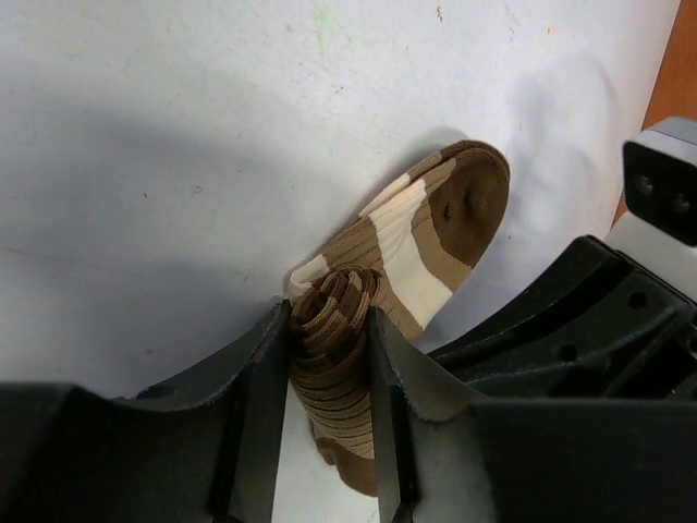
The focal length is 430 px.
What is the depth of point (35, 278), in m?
0.097
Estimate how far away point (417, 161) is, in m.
0.186
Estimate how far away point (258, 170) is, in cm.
13.2
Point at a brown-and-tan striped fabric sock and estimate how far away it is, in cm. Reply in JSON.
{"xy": [412, 245], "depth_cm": 18.1}
